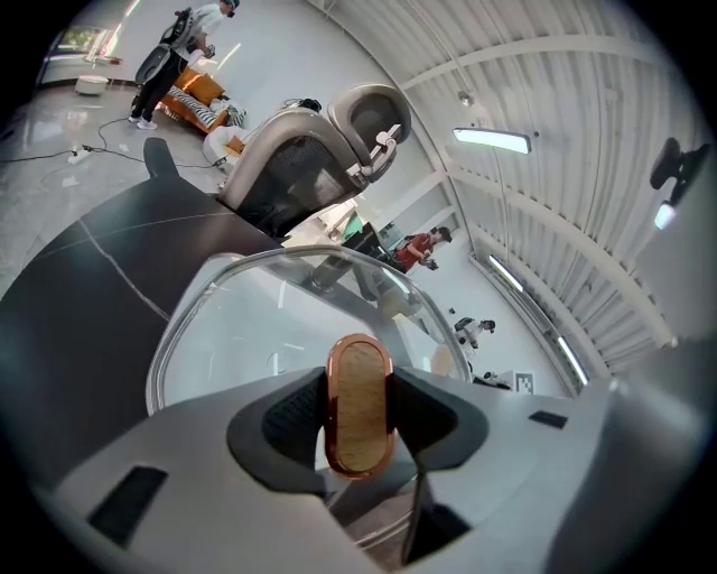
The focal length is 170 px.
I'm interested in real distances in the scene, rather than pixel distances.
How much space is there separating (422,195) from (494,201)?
4.806 feet

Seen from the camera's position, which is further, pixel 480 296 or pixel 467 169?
pixel 480 296

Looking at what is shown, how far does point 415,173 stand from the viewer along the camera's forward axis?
9.877ft

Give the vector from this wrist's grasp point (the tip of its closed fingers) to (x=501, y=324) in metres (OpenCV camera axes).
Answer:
(3.227, 0.842, 2.941)

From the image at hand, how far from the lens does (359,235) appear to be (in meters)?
0.335

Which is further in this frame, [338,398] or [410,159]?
[410,159]

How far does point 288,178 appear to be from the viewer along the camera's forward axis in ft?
1.047

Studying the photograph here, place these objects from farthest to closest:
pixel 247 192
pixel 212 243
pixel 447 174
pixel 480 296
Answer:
pixel 480 296, pixel 447 174, pixel 247 192, pixel 212 243

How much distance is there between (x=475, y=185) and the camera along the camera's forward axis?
239.9 cm

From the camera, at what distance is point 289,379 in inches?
2.73

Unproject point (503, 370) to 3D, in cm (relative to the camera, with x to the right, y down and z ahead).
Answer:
(306.0, 179.3, 263.5)

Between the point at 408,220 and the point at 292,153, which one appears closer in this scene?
the point at 292,153

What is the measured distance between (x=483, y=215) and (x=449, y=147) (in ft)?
5.300

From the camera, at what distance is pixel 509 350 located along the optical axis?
107.33 inches

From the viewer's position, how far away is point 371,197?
10.614ft

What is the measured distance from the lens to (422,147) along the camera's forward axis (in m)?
2.618

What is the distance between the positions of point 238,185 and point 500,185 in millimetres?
3321

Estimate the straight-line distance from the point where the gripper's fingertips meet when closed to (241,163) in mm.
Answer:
356

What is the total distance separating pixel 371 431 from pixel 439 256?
518.6cm

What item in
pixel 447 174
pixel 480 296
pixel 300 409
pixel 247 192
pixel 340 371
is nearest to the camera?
pixel 300 409

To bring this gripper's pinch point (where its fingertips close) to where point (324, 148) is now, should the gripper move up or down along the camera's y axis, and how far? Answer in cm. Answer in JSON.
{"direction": "up", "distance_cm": 31.5}

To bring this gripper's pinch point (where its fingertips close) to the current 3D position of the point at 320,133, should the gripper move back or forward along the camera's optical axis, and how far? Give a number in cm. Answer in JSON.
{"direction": "forward", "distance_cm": 12.1}

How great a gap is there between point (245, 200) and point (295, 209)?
0.231 metres

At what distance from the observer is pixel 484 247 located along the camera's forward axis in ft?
11.780

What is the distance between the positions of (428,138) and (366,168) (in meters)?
3.531

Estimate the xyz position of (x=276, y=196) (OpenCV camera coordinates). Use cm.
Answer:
(-20.1, -22.0, 37.2)

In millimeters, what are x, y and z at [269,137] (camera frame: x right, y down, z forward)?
(-134, -227, 194)
